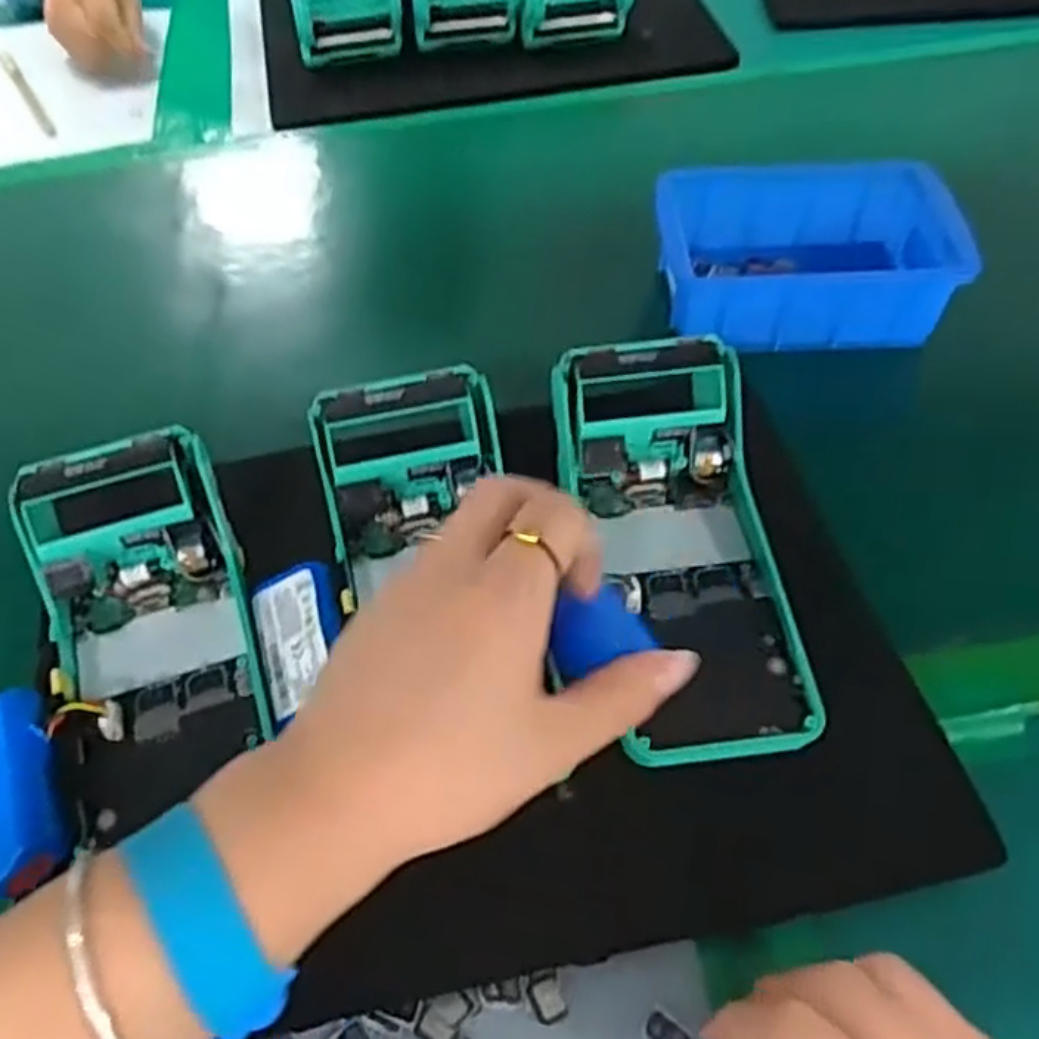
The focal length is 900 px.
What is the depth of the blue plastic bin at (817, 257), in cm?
47.9
